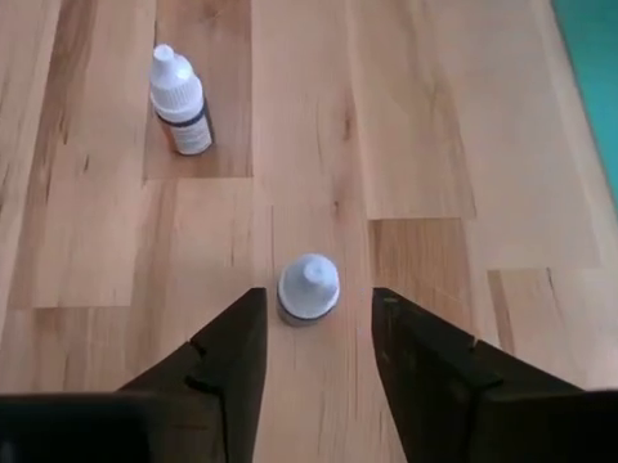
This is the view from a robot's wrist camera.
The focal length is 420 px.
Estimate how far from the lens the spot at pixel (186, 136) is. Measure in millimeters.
153 millimeters.

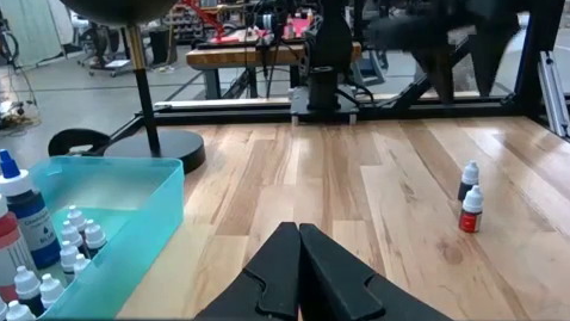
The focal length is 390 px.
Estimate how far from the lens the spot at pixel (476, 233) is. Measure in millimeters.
396 millimeters.

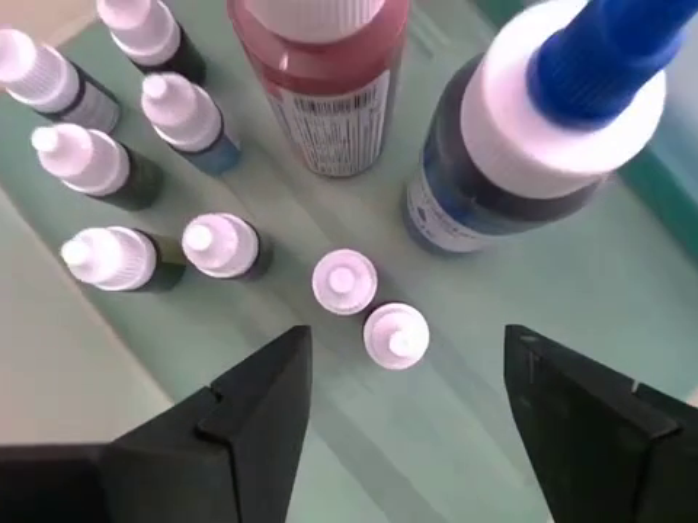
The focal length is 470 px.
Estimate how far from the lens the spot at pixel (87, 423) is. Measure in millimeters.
162 millimeters.

